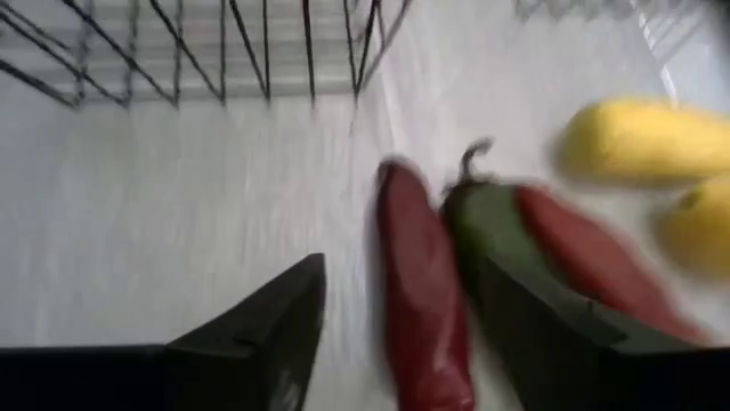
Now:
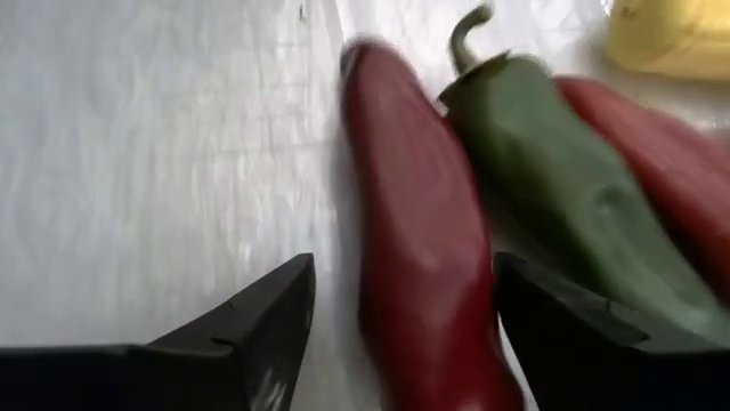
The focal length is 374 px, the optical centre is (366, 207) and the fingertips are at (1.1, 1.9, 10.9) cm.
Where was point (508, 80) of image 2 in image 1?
[484, 195]
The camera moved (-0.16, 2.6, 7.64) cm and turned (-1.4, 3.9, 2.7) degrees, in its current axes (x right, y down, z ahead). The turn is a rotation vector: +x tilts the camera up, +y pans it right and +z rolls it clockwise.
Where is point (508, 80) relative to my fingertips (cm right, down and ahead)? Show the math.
Same point in image 1: (484, 195)
Lens distortion: small
Without the rotation = (484, 195) rotated by (1.4, -3.9, -2.7) degrees = (456, 181)
Parallax in y = 181 − 80 = 101 px
Pixels from centre = 181 − 207 = -26 px
Depth = (focal length × move down − pixels from centre × move ahead) ÷ parallax = (374 × 2.6 − (-26) × 7.64) ÷ 101 = (972.4 − (-198.64)) ÷ 101 = 1171.04 ÷ 101 = 11.6 cm
Right of the camera = (x − centre x) × depth ÷ focal length = (508 − 366) × 11.6 ÷ 374 = 4.4 cm
Down from the camera = (y − centre y) × depth ÷ focal length = (80 − 207) × 11.6 ÷ 374 = -3.9 cm
From the fingertips = (right, down, depth) − fingertips = (4.4, -3.9, 11.6) − (1.1, 1.9, 10.9) = (3.3, -5.8, 0.7) cm
Between the fingers? no
